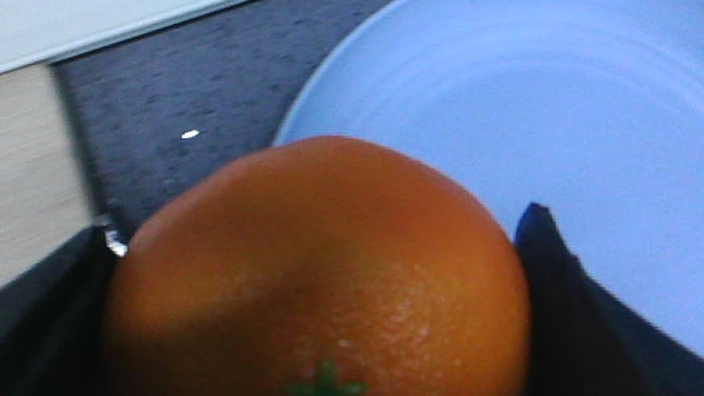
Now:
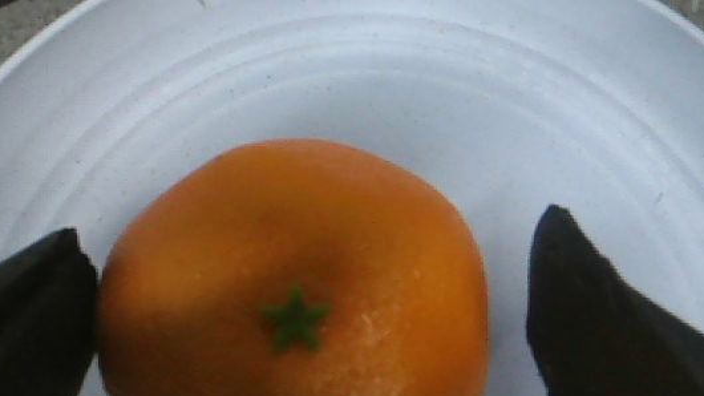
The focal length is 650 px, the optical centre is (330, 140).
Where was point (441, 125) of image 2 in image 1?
[617, 109]
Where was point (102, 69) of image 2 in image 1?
[412, 35]
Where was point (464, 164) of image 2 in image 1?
[630, 137]
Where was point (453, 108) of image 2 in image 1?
[627, 98]
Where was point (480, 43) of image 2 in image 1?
[654, 57]
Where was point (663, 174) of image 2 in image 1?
out of view
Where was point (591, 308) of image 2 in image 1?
on the gripper
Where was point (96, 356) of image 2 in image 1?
on the gripper
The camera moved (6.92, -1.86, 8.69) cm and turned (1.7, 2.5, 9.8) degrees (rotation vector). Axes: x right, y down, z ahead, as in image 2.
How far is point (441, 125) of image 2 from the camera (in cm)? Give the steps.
In image 1: (617, 109)
Lens distortion: small
Without the rotation = (617, 109) rotated by (-1.7, -2.5, -9.8) degrees = (576, 84)
Shift in x = 576 − 441 = 135 px
Pixels from centre = 576 − 330 = 246 px
Depth = (focal length × move right − pixels from centre × move ahead) ÷ shift = (650 × 6.92 − 246 × 8.69) ÷ 135 = (4498 − 2137.74) ÷ 135 = 2360.26 ÷ 135 = 17.5 cm
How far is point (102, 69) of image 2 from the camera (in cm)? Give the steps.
In image 1: (412, 35)
Lens distortion: small
Without the rotation = (412, 35) rotated by (-1.7, -2.5, -9.8) degrees = (366, 45)
Shift in x = 366 − 102 = 264 px
Pixels from centre = 366 − 330 = 36 px
Depth = (focal length × move right − pixels from centre × move ahead) ÷ shift = (650 × 6.92 − 36 × 8.69) ÷ 264 = (4498 − 312.84) ÷ 264 = 4185.16 ÷ 264 = 15.9 cm
